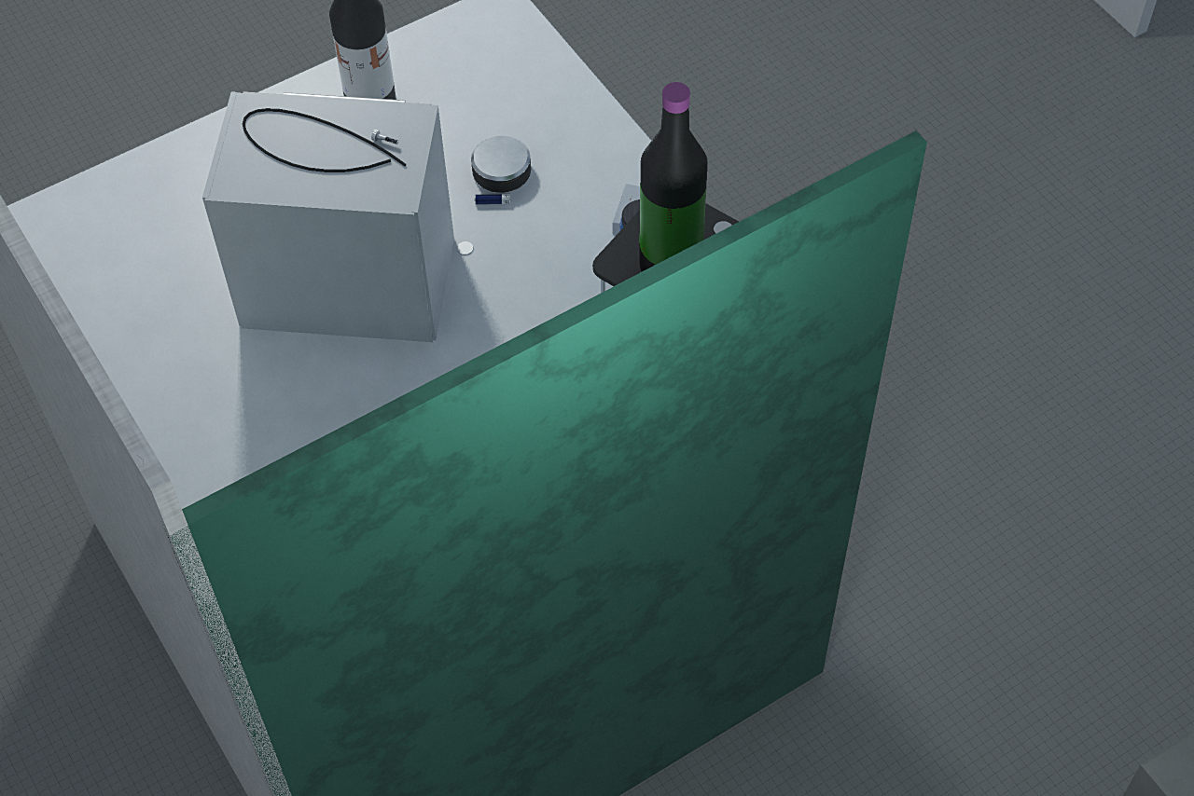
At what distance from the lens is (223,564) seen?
1962 mm

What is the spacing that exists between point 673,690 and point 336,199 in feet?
3.246

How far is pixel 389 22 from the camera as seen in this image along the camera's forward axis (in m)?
4.132

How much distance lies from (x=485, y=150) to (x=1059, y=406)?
1.356 metres

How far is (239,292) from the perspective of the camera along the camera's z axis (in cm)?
255.4

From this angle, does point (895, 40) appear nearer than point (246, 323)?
No

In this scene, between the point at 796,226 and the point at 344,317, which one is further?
the point at 344,317

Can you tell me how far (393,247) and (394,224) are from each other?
4.8 centimetres

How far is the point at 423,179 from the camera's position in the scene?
2.409 metres

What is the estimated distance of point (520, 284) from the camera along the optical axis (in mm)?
2660

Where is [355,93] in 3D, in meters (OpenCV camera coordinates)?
(-0.350, -0.443, 2.785)

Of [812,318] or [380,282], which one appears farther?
[380,282]

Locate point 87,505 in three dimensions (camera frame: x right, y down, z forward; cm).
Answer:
(-89.5, 18.9, 336.5)

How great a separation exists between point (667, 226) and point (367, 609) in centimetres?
55.8

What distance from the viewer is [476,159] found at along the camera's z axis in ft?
8.992

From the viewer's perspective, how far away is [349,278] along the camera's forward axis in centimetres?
250.3

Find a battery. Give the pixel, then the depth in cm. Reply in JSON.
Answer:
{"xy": [492, 199], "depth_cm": 272.9}

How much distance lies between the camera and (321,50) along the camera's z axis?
4089mm
